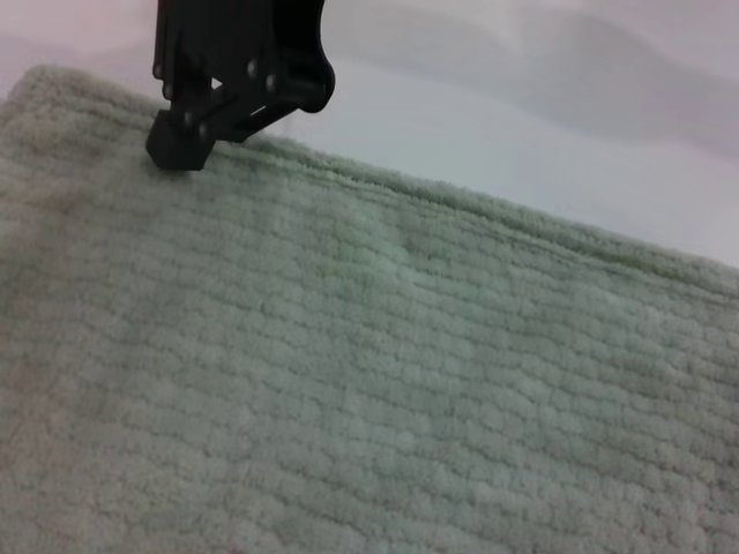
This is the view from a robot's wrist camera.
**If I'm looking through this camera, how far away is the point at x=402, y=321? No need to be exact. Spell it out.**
Twenty-six centimetres.

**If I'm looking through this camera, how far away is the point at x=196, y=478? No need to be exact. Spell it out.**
Twenty-one centimetres.

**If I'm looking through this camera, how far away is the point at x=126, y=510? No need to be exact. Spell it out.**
Twenty centimetres.

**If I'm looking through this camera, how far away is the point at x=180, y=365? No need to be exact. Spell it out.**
Twenty-three centimetres.

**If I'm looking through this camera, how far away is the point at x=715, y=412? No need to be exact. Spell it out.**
Twenty-five centimetres.

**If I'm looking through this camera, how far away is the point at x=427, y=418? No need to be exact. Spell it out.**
Twenty-three centimetres.

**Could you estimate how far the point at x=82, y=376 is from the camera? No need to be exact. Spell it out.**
Twenty-two centimetres.

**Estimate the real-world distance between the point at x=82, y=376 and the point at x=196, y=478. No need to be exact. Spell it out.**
Five centimetres.

